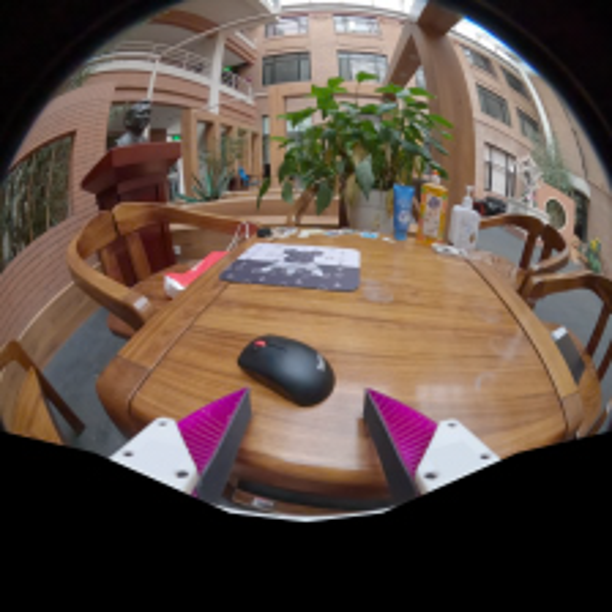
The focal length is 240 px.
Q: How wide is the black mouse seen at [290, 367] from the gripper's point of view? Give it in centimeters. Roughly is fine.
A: 5
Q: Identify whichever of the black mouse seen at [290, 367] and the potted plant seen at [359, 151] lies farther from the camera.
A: potted plant
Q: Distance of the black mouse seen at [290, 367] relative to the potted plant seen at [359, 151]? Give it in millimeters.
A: 1016
